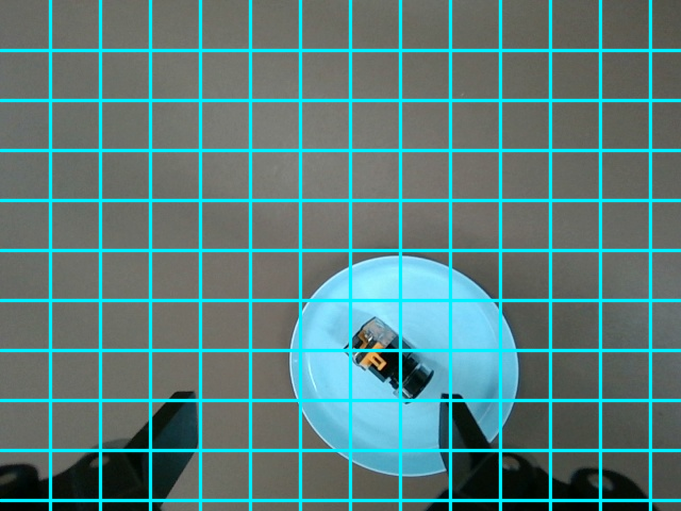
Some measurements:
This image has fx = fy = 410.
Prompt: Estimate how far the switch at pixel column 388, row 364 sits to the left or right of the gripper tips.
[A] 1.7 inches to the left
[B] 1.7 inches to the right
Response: B

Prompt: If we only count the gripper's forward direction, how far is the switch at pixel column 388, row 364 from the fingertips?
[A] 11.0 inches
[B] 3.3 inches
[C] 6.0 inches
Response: C

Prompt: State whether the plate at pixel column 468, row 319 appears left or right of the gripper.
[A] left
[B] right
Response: B

